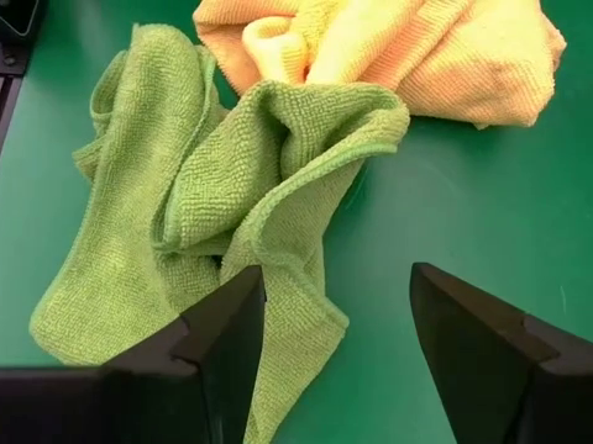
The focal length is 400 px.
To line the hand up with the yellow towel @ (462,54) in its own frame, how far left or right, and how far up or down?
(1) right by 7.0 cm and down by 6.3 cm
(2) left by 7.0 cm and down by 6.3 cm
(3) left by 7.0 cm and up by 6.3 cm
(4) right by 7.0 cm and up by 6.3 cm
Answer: (4) right by 7.0 cm and up by 6.3 cm
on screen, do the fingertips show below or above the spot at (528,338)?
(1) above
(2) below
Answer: (1) above
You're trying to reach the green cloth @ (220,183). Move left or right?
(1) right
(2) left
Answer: (2) left
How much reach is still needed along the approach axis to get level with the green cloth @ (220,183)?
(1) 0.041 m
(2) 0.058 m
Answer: (2) 0.058 m
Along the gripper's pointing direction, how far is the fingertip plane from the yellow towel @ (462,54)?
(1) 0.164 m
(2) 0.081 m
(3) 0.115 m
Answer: (3) 0.115 m
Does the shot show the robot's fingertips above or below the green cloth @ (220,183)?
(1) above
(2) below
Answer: (2) below
